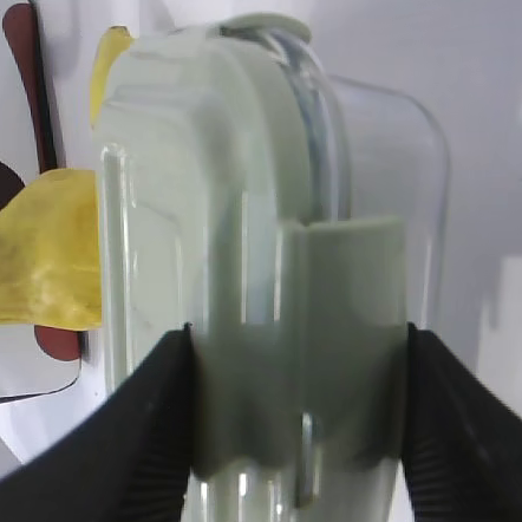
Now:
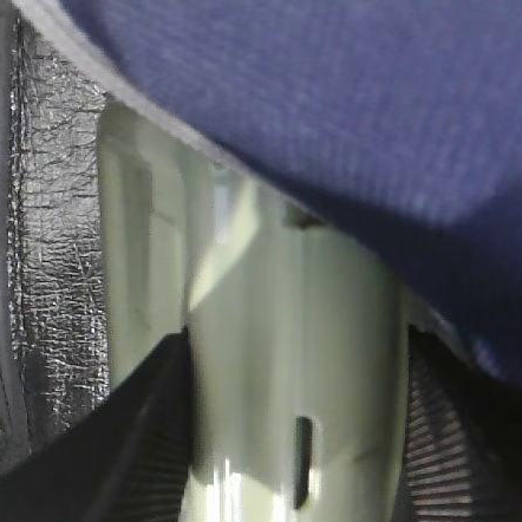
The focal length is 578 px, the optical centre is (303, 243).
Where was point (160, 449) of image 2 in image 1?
on the gripper
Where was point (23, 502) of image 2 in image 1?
on the gripper
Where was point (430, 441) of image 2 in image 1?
on the gripper
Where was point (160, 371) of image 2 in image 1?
on the gripper
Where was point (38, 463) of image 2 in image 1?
on the gripper
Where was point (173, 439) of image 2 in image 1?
on the gripper
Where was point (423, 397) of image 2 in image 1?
on the gripper
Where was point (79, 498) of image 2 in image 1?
on the gripper
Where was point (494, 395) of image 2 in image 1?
on the gripper
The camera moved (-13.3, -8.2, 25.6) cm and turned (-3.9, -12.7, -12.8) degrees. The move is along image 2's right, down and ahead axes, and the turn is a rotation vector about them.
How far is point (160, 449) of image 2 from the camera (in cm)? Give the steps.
Match in image 1: it moves with the camera, so can't triangulate
Depth by eye ≈ 8.8 cm
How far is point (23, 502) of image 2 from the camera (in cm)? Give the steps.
Match in image 1: it moves with the camera, so can't triangulate
Depth by eye ≈ 6.3 cm
